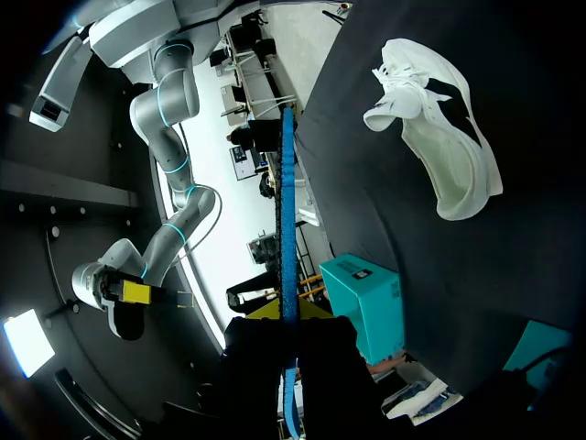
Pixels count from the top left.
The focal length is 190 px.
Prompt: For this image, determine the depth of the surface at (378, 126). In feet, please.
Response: 0.6 feet

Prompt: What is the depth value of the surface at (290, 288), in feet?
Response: 0.3 feet

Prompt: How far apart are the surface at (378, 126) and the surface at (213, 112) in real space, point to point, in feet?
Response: 12.5 feet

